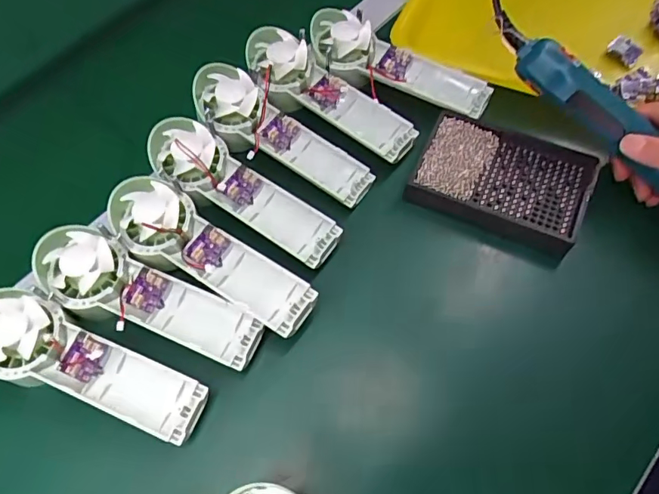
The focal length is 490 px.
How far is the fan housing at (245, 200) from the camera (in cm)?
40.1
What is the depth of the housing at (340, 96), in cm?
44.4
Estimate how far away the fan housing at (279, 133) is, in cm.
43.2
